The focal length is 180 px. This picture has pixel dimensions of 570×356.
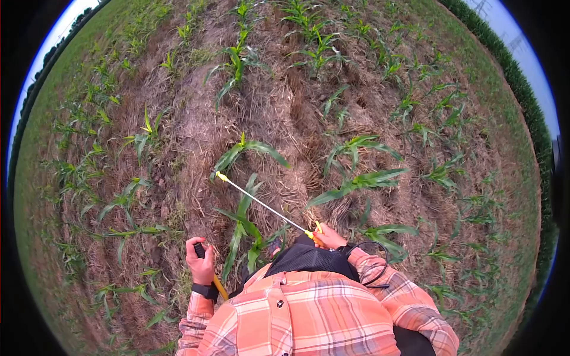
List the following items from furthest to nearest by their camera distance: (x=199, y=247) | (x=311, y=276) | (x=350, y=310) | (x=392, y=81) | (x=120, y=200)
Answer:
(x=392, y=81) → (x=120, y=200) → (x=199, y=247) → (x=311, y=276) → (x=350, y=310)

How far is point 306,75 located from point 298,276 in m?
1.631

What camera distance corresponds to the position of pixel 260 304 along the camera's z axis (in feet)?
0.730

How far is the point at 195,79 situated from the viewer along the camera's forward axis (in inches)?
54.96

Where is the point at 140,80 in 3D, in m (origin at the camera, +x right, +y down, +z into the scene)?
(-1.684, -1.182, 1.350)

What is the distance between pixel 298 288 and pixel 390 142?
154.9cm

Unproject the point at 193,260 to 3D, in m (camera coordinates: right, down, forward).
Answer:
(-0.210, 0.177, 0.349)

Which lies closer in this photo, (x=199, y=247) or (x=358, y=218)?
(x=199, y=247)

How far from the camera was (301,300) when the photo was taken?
0.219 meters

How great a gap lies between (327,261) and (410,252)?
135.2 cm

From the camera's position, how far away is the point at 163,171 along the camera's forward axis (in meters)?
1.302

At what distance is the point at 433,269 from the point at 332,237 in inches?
66.04

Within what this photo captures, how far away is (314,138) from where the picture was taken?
1186mm

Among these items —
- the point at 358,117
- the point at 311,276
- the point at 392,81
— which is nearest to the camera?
the point at 311,276

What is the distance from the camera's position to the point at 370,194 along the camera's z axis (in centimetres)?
123.1

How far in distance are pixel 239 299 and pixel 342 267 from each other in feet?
0.764

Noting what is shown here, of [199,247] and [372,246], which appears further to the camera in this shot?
[372,246]

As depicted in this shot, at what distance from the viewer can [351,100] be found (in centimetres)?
143.1

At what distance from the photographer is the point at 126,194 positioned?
35.80 inches

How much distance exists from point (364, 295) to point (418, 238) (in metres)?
1.629

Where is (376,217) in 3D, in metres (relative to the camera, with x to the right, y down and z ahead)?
(0.643, 0.247, 1.170)

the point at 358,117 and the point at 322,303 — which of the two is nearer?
the point at 322,303

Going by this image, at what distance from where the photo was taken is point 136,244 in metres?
1.130
